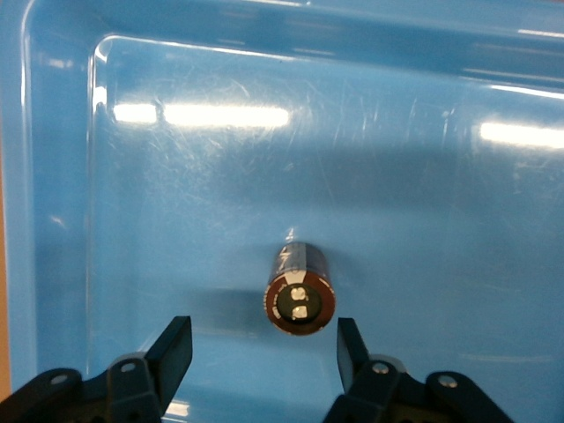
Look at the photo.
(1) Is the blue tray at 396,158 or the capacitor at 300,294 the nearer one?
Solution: The capacitor is closer to the camera.
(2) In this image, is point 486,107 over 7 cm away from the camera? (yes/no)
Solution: yes
